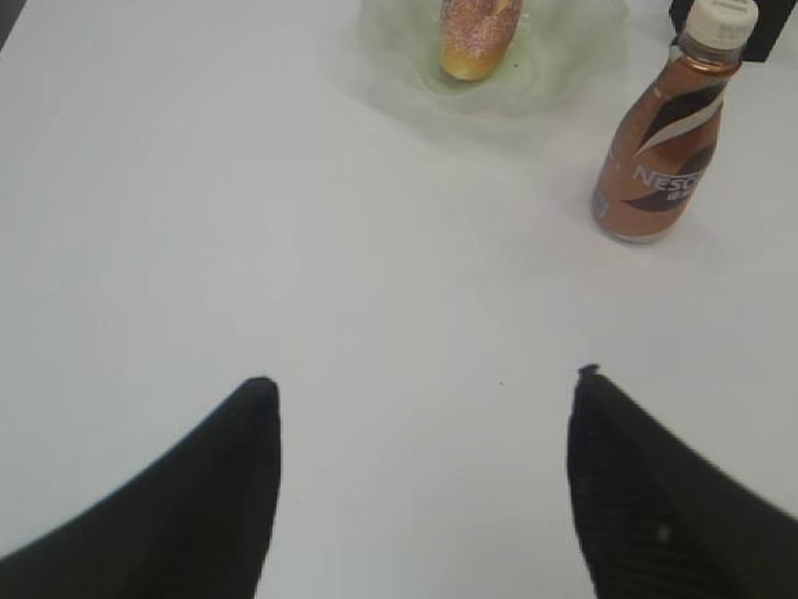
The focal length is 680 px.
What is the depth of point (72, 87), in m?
0.51
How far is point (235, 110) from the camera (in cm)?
50.7
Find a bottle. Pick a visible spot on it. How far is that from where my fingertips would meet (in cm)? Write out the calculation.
Where the fingertips would meet: at (424, 425), depth: about 12.0 cm
Bottle: at (663, 145), depth: about 38.6 cm
Forward = object depth - fingertip depth = 38.6 - 12.0 = 26.6 cm
Right of the fingertips: about 14.1 cm
Down from the fingertips: about -8.9 cm
Straight-line distance = sqrt(forward^2 + right^2 + down^2) = sqrt(26.6^2 + 14.1^2 + (-8.9)^2) = 31.4 cm
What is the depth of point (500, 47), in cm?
50.0
